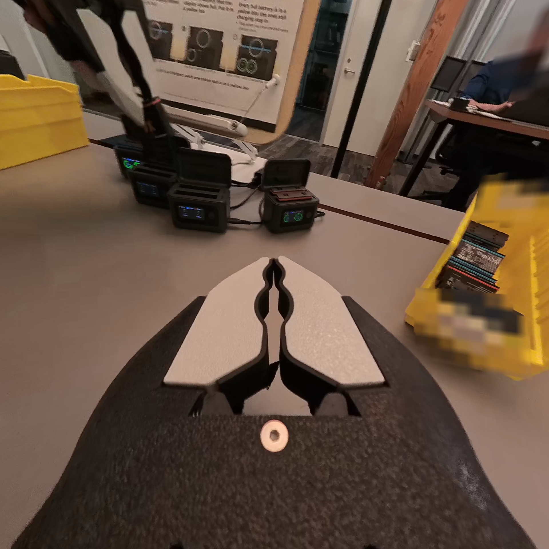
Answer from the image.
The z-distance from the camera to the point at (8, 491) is 128 mm.
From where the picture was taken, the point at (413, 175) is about 1673 mm away.
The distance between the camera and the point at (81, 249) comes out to 270 mm.
